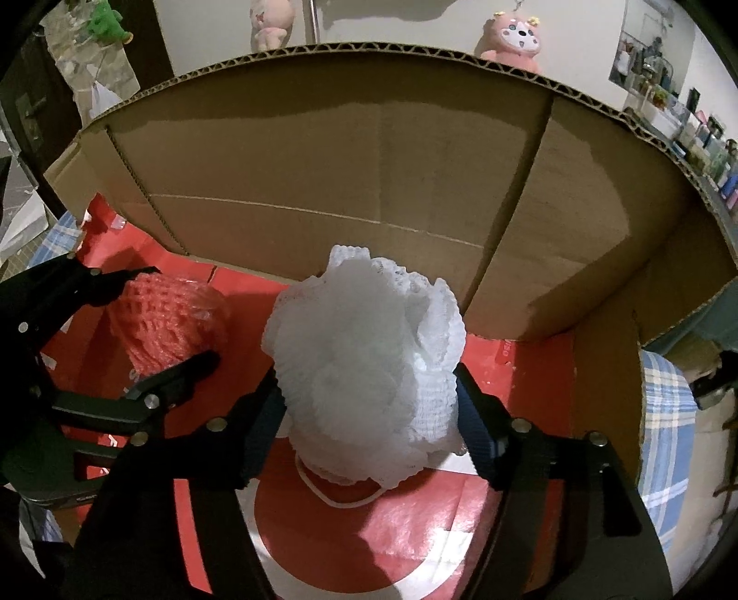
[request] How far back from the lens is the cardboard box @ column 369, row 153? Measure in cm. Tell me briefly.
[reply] 8.5 centimeters or so.
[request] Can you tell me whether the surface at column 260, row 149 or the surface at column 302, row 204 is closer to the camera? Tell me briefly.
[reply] It looks like the surface at column 260, row 149 is nearer.
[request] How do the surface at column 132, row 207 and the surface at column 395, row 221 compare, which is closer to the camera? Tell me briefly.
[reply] The surface at column 395, row 221 is nearer the lens.
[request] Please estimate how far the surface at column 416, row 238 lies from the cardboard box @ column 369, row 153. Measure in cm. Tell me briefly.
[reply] It's about 4.2 centimeters.
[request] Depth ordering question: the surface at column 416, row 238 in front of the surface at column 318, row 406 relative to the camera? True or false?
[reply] false
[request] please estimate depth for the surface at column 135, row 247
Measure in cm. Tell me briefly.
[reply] Close to 17.5 centimeters.
